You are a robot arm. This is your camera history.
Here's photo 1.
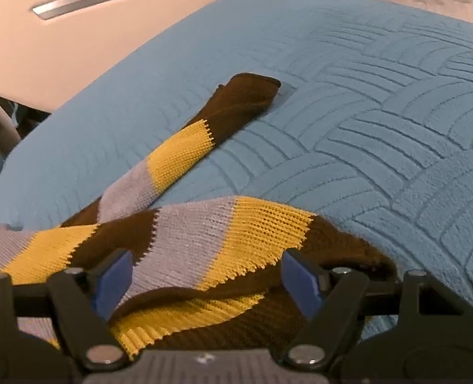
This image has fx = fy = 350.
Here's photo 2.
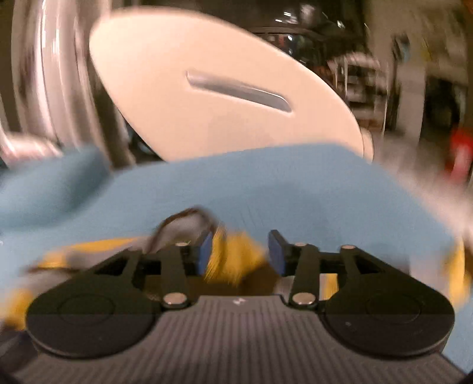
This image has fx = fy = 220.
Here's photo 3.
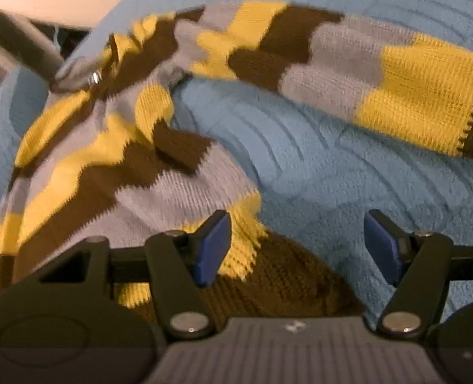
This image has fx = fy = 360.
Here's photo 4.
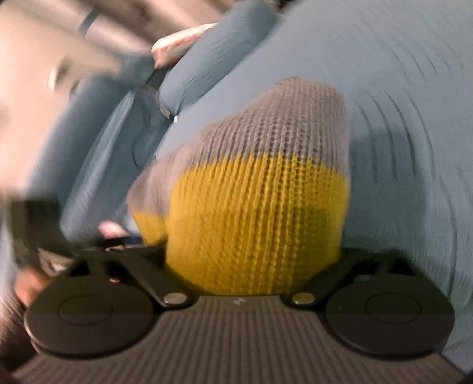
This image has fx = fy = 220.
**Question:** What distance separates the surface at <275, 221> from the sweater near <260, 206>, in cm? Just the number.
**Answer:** 0.6

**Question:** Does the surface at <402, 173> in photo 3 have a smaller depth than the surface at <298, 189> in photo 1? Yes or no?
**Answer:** yes

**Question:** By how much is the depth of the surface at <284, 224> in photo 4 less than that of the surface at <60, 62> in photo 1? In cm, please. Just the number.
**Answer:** 79.4

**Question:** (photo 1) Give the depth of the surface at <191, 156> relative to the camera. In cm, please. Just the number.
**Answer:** 36.6

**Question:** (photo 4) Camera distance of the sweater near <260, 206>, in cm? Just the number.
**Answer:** 6.8

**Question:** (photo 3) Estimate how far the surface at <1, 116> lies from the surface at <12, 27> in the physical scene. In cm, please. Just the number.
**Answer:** 119.3

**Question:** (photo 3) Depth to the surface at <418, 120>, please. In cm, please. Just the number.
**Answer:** 20.8

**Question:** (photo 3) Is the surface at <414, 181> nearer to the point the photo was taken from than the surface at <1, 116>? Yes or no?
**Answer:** yes

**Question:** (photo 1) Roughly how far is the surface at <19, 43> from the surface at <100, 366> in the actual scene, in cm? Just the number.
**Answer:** 104.2

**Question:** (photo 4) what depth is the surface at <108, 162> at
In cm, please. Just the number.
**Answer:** 87.0

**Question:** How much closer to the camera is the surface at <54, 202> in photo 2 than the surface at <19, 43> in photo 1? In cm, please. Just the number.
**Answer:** 32.4

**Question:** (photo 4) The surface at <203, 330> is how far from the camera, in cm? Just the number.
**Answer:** 4.5

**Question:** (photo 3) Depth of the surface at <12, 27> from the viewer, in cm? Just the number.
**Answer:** 153.8

